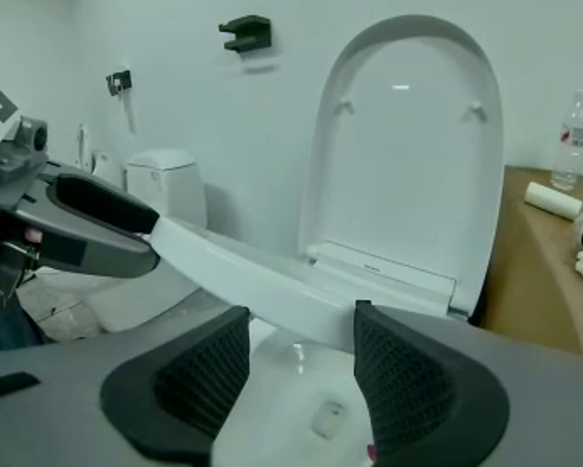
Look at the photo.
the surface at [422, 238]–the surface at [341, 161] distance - 9.1 inches.
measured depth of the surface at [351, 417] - 20.9 inches.
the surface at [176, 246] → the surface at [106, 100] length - 82.5 inches.
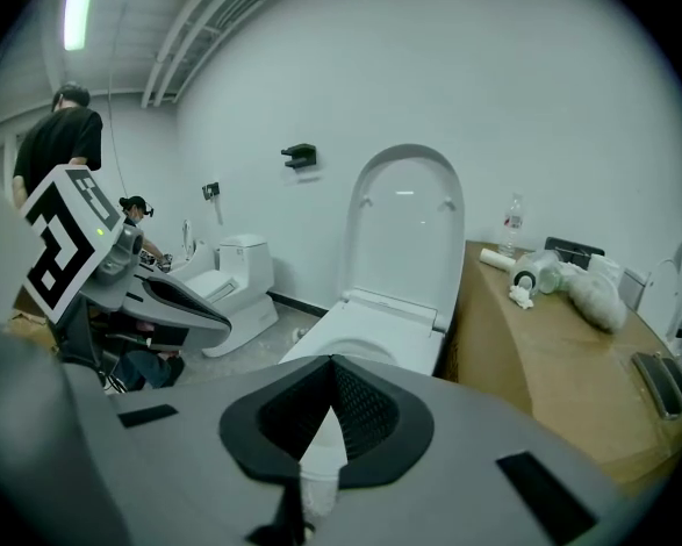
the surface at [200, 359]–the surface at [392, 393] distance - 51.5 inches.
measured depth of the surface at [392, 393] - 2.5 inches.
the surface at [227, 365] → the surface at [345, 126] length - 56.8 inches.
